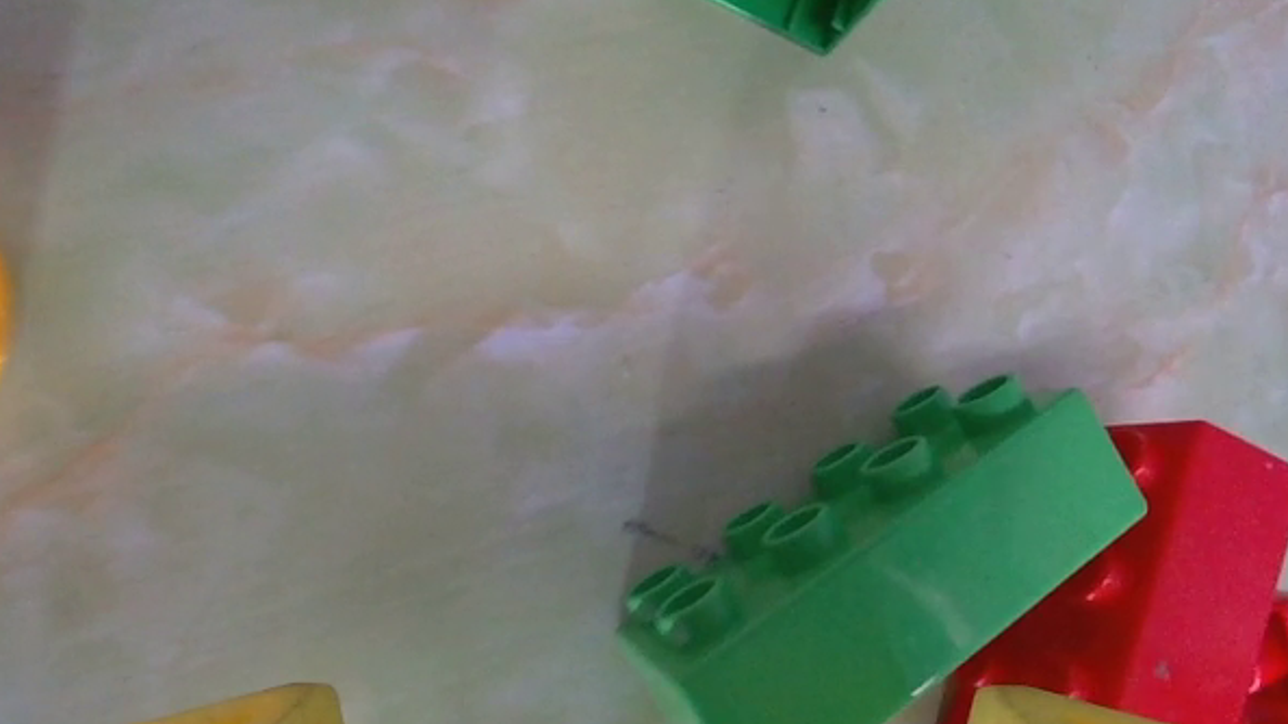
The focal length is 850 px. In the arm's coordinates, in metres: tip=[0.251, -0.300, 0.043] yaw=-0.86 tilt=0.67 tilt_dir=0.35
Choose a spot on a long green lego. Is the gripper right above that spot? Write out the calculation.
Long green lego: at (883, 584)
Spot straight below the gripper: (647, 670)
Error right in the image ≈ 0.026 m
Error up in the image ≈ 0.010 m
Image right, in the arm's axes = (cos(yaw), sin(yaw)) = (cos(-0.86), sin(-0.86)) = (0.652, -0.758)
Image up, in the arm's axes = (-sin(yaw), cos(yaw)) = (0.758, 0.652)
Move = error right × image right + error up × image up = 0.026 × (0.652, -0.758) + 0.010 × (0.758, 0.652) = (0.025, -0.013) m
Target = tip + move = (0.251, -0.300) + (0.025, -0.013) = (0.276, -0.313) m
Length of the move = √(0.025² + (-0.013)²) = 0.028 m
Lined up (within 0.02 m)? 0.028 ≥ 0.02, so no
